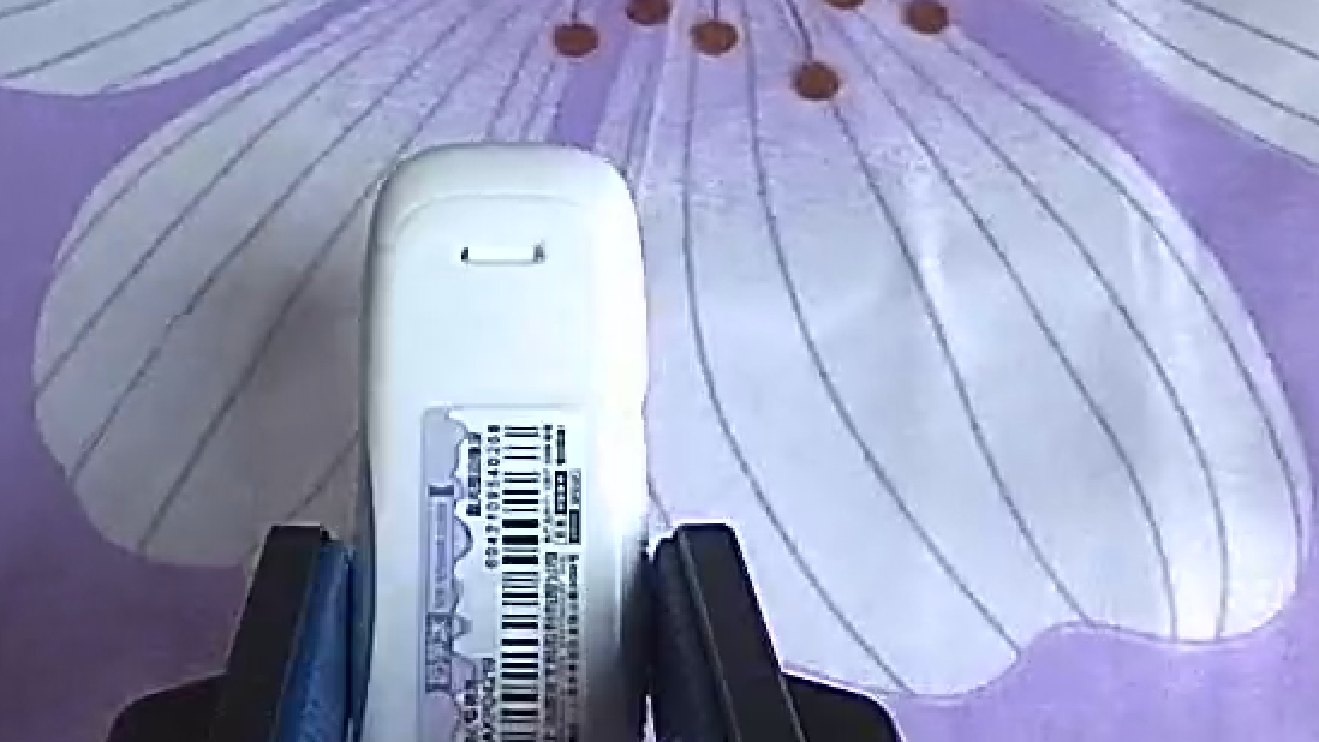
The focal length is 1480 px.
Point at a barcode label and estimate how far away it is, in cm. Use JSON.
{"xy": [505, 481], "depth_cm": 11.7}
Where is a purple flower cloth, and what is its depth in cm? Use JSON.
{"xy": [1118, 363], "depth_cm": 15.7}
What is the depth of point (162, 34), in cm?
20.9
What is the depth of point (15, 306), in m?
0.190
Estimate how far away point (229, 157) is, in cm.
19.5
